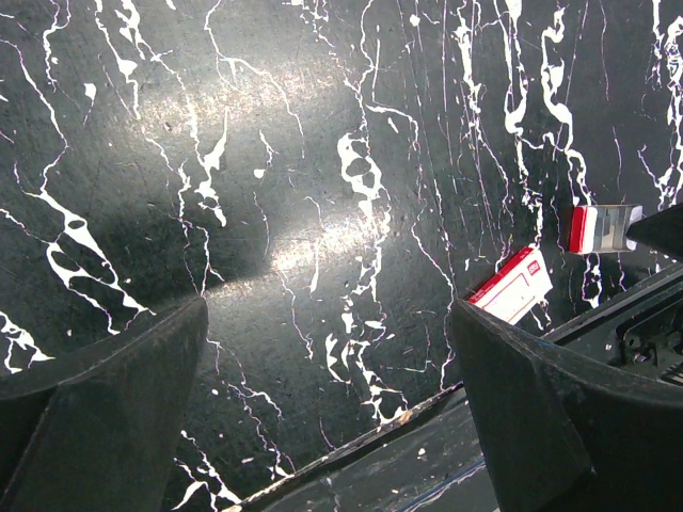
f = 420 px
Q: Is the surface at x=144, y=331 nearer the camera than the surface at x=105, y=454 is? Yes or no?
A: no
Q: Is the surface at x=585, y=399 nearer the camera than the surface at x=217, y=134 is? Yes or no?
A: yes
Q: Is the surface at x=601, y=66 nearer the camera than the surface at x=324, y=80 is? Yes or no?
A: no
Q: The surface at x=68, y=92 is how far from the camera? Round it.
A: 0.20 m
